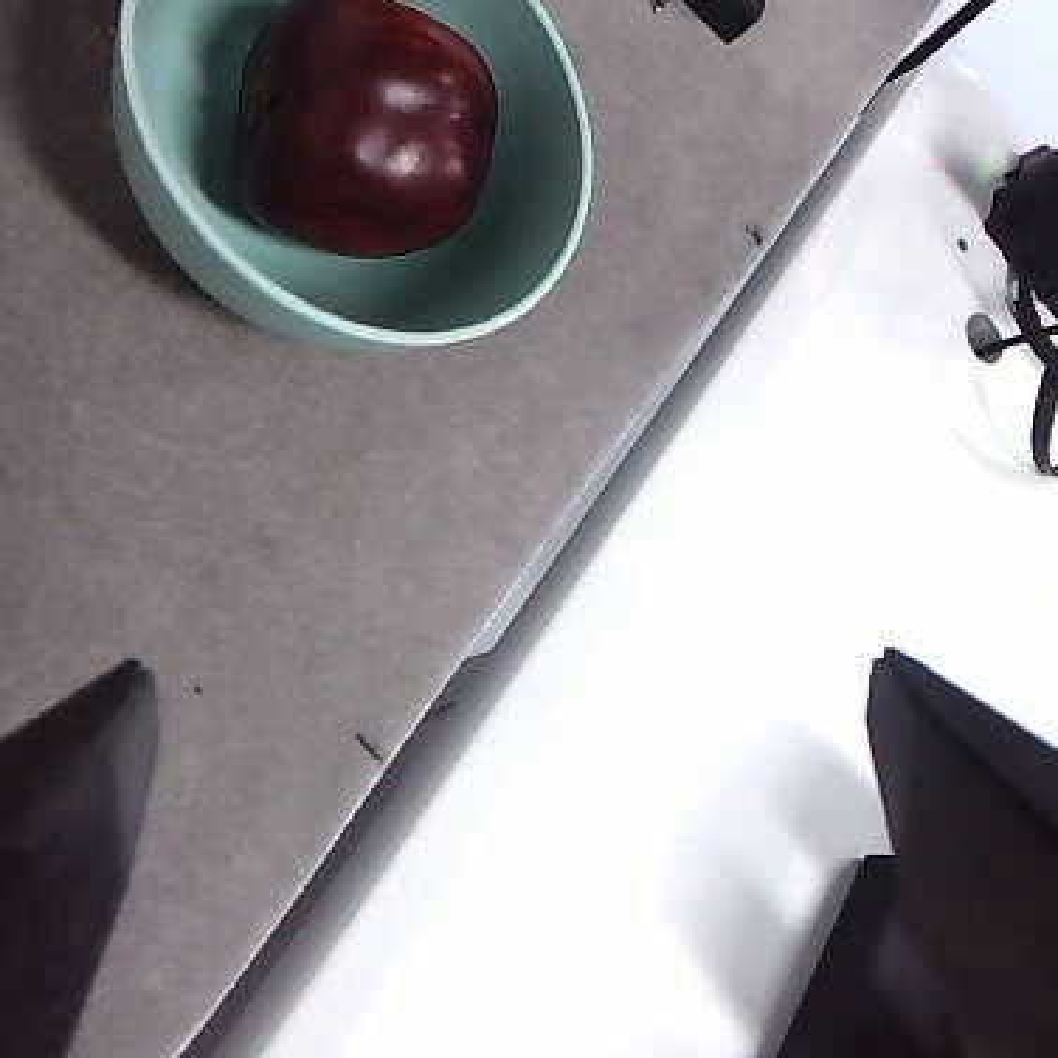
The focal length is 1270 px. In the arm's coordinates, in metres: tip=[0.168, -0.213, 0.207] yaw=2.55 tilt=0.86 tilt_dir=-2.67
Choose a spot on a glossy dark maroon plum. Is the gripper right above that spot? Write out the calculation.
Glossy dark maroon plum: pixel (367, 99)
Where the gripper would land: (88, 797)
Offset right in the image ≈ 0.029 m
Offset up in the image ≈ 0.147 m
Image right, in the arm's axes = (cos(yaw), sin(yaw)) = (cos(2.55), sin(2.55)) = (-0.830, 0.558)
Image up, in the arm's axes = (-sin(yaw), cos(yaw)) = (-0.558, -0.830)
Move = offset right × image right + offset up × image up = 0.029 × (-0.830, 0.558) + 0.147 × (-0.558, -0.830) = (-0.106, -0.106) m
Goal = tip + move = (0.168, -0.213) + (-0.106, -0.106) = (0.062, -0.319) m
Length of the move = √((-0.106)² + (-0.106)²) = 0.150 m
Lined up (within 0.02 m)? 0.150 ≥ 0.02, so no
